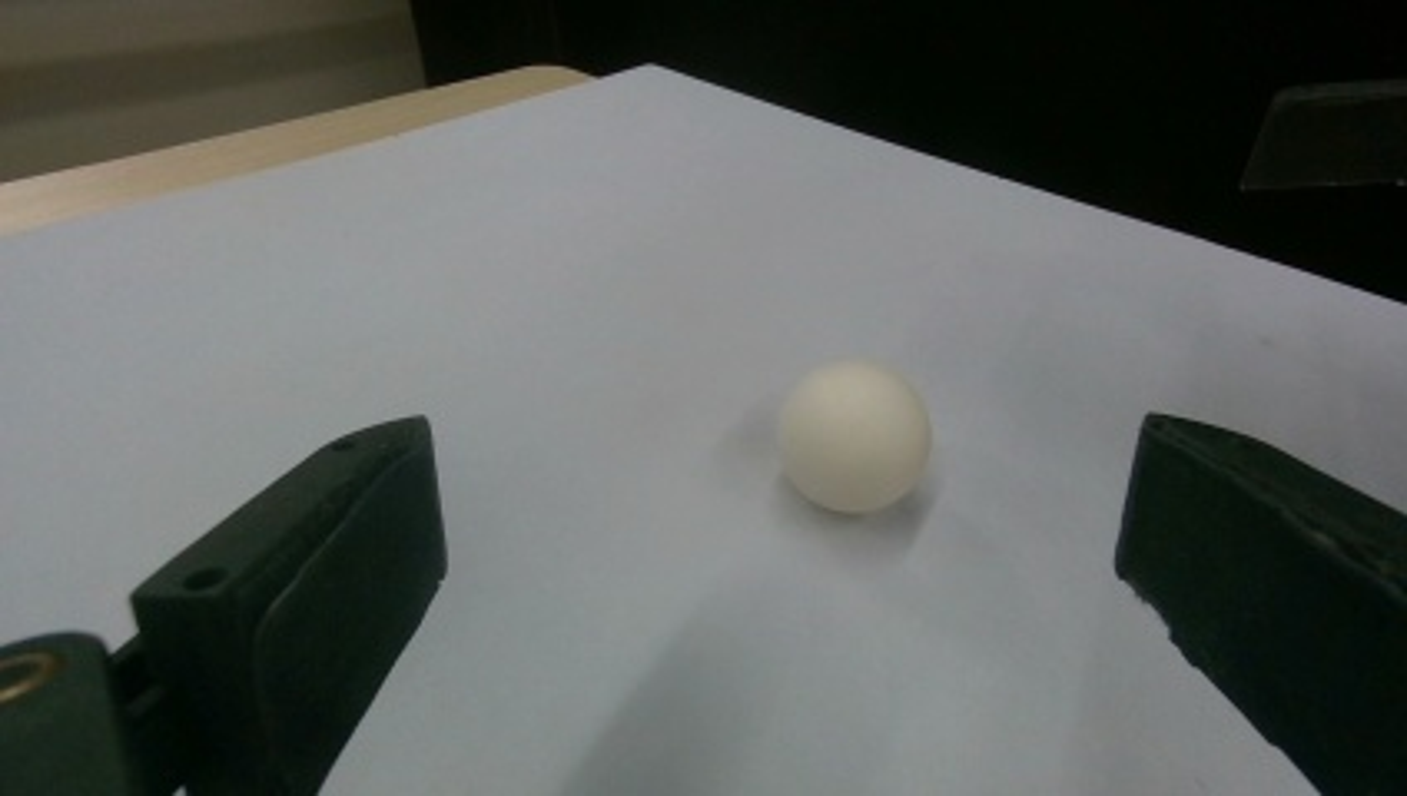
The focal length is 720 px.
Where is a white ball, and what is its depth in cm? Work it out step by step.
Position in the image: (857, 436)
Edge pixels: (781, 437), (930, 437)
Span in pixels = 930 − 781 = 149 px
Actual span ≈ 3.8 cm
Distance from the camera = focal length × actual span / span in pixels = 720 × 3.8 / 149 = 18.4 cm
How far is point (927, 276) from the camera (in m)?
0.304
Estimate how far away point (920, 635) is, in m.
0.172
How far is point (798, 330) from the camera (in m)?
0.265
